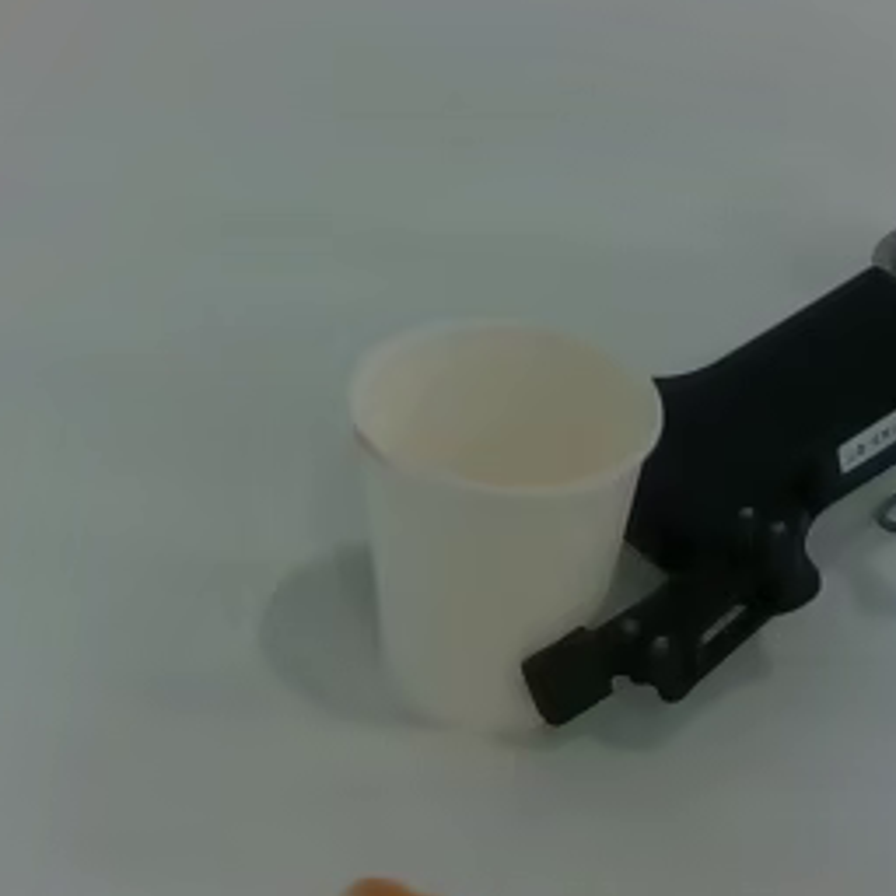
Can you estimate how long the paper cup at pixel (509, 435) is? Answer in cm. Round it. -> 10
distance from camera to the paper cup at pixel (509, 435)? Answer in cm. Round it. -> 52
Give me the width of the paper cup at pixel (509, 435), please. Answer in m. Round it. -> 0.06
